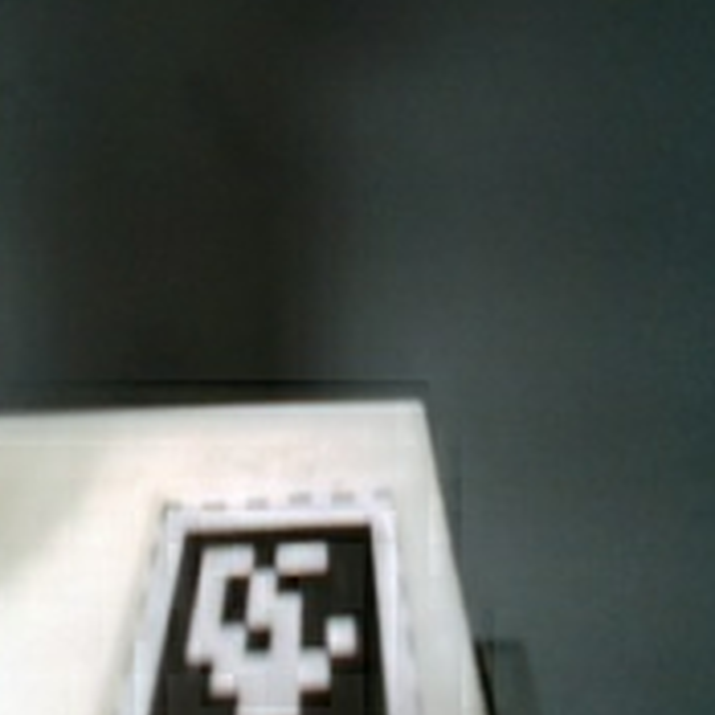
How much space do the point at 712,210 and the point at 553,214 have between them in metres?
0.033

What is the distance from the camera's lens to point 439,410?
0.464 feet

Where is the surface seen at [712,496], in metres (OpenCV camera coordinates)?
(0.082, 0.018, 0.152)

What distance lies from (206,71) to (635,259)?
0.090 metres

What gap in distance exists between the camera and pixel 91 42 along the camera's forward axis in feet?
0.386

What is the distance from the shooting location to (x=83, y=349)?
0.131 m

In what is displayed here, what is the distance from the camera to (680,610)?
15.9 centimetres

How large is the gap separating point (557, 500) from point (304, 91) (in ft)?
0.254

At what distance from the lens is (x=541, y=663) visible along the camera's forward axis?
0.159 m

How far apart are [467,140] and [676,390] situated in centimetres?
5.8

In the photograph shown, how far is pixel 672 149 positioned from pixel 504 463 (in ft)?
0.163

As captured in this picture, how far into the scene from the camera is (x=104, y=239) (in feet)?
0.414

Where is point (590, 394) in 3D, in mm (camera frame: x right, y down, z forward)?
(51, 5, 143)

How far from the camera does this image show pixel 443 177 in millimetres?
129

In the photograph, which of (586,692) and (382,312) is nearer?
(382,312)

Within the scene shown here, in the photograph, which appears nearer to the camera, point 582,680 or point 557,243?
point 557,243

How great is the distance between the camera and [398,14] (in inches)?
4.78

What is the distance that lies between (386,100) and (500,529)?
6.2 cm

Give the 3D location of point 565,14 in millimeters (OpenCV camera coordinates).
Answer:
(40, -37, 124)

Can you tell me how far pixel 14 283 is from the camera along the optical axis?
0.127 meters
